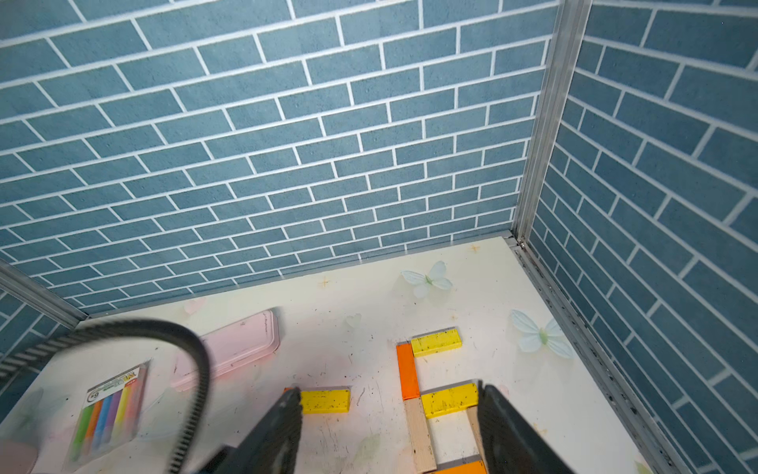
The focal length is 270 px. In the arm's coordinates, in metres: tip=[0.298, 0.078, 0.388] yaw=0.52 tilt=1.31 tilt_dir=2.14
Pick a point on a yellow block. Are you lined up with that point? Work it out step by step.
Yellow block: at (440, 341)
Where the gripper would land if it went straight down: below the picture
Error right in the picture: about 0.049 m
Error up in the picture: about 0.226 m
Picture right, in the arm's axes = (cos(yaw), sin(yaw)) = (cos(0.52), sin(0.52)) = (0.868, 0.497)
Picture up, in the arm's axes = (-sin(yaw), cos(yaw)) = (-0.497, 0.868)
Move = error right * picture right + error up * picture up = 0.049 * (0.868, 0.497) + 0.226 * (-0.497, 0.868) = (-0.070, 0.221) m
Target = tip + move = (0.298, 0.078) + (-0.070, 0.221) = (0.228, 0.299) m
Distance to move = sqrt((-0.070)^2 + 0.221^2) = 0.232 m
Lined up (within 0.02 m)? 0.232 >= 0.02, so no
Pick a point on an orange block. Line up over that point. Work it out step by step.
Orange block: at (406, 364)
Where the gripper would land if it went straight down: below the picture
Error right in the picture: about -0.017 m
Error up in the picture: about 0.190 m
Picture right, in the arm's axes = (cos(yaw), sin(yaw)) = (cos(0.52), sin(0.52)) = (0.868, 0.497)
Picture up, in the arm's axes = (-sin(yaw), cos(yaw)) = (-0.497, 0.868)
Move = error right * picture right + error up * picture up = -0.017 * (0.868, 0.497) + 0.190 * (-0.497, 0.868) = (-0.109, 0.156) m
Target = tip + move = (0.298, 0.078) + (-0.109, 0.156) = (0.189, 0.234) m
Distance to move = sqrt((-0.109)^2 + 0.156^2) = 0.190 m
Lined up to begin with (within 0.02 m)? 0.190 >= 0.02, so no
